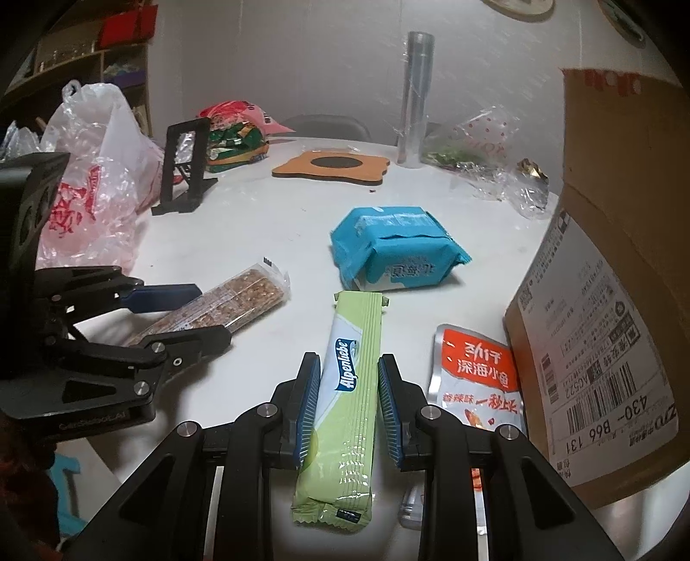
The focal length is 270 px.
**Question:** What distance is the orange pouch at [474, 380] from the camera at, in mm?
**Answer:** 134

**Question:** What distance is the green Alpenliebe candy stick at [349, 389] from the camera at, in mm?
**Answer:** 114

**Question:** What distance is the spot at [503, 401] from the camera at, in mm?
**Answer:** 125

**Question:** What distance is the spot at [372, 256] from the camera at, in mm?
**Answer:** 177

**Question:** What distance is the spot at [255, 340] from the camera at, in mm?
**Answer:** 163

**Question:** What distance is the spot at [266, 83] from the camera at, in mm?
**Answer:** 955

